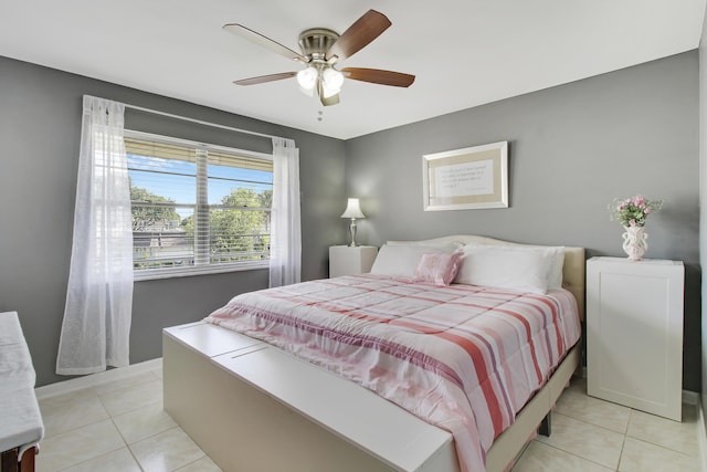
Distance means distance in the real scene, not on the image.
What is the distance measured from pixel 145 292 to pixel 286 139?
206 cm

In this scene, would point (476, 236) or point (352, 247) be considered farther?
point (352, 247)

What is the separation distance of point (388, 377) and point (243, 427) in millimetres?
716

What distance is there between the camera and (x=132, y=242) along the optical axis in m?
2.79

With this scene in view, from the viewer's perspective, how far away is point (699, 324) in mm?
2291

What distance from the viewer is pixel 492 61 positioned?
2439mm

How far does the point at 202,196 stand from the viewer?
3336 mm

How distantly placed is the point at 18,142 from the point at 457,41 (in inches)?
119

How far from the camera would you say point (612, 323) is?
2.32m

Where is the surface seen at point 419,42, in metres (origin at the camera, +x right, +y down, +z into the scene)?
(0.41, -1.22, 2.20)

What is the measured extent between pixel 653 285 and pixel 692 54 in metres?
1.56

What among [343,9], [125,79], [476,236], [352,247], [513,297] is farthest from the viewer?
[352,247]

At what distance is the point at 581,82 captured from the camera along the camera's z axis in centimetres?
275

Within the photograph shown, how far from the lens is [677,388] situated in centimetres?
210

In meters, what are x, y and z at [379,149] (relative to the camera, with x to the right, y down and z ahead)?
(0.31, -1.04, 4.23)

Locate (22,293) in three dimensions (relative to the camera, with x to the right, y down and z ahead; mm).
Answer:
(-2279, 396, 2404)

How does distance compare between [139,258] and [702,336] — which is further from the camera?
[139,258]

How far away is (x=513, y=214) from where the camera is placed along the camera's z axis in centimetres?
317

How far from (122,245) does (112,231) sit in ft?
0.43

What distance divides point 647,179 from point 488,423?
2265mm

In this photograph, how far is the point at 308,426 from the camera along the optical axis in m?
1.25

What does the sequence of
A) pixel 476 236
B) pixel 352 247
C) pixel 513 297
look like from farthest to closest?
1. pixel 352 247
2. pixel 476 236
3. pixel 513 297

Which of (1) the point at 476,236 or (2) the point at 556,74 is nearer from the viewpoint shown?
(2) the point at 556,74
